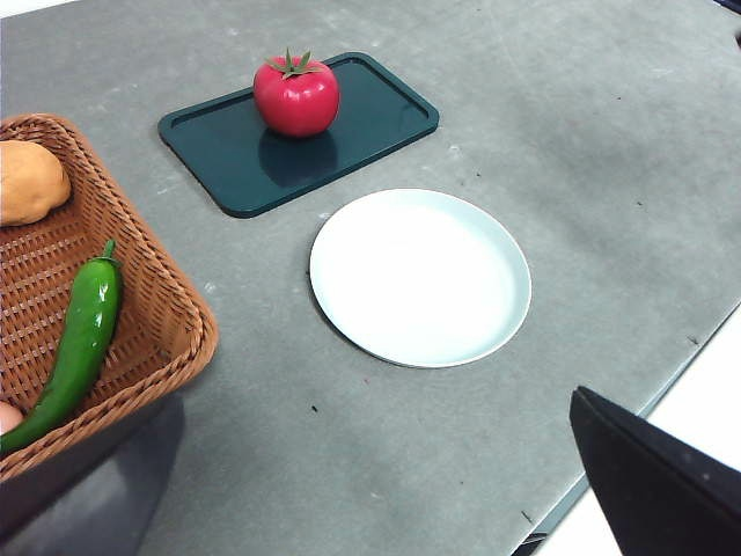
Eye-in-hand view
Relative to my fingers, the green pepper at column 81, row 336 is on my left.
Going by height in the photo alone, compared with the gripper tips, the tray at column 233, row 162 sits higher.
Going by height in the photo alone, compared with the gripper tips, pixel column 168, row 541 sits lower.
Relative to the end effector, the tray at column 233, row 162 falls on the left.
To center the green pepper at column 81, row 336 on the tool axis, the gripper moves 19.9 centimetres to the left and 8.8 centimetres down.
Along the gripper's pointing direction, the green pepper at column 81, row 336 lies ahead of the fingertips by 21.1 centimetres.
